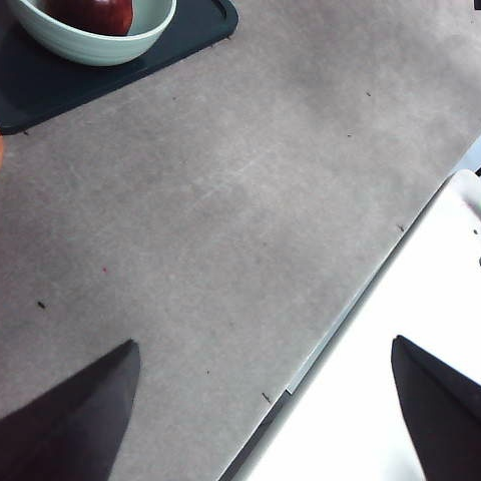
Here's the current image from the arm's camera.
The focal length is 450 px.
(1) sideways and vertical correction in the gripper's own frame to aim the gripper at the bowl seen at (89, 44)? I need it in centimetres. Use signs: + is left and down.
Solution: [+12.3, -8.8]
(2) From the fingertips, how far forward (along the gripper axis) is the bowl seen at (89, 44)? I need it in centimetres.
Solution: 23.8
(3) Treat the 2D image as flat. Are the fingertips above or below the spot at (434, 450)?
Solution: above
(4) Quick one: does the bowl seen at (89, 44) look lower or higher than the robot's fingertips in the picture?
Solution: higher
